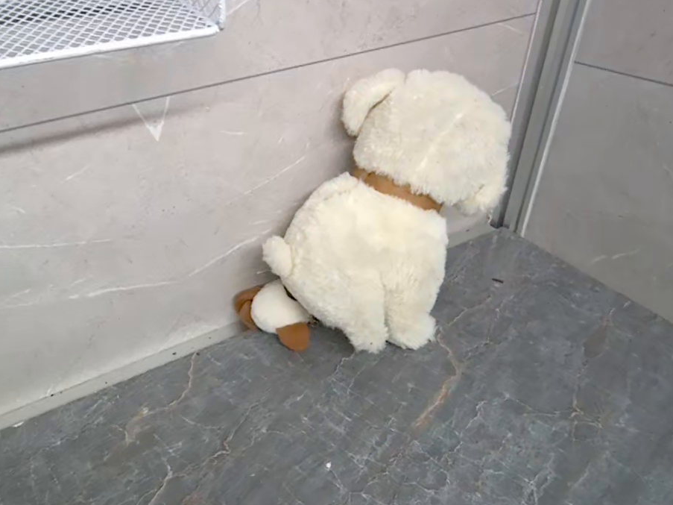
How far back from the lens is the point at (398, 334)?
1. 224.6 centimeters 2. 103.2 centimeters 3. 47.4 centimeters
3.
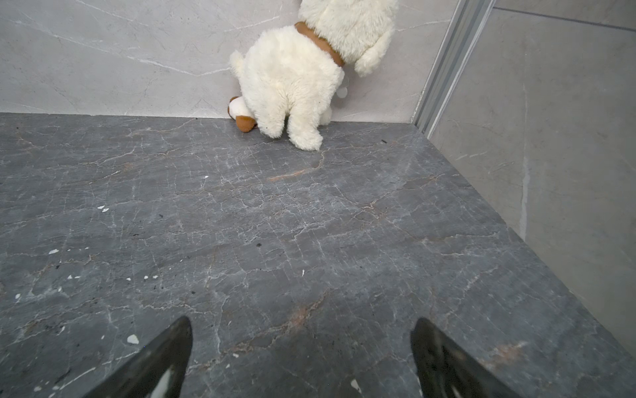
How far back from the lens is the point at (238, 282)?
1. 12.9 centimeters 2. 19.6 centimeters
2.
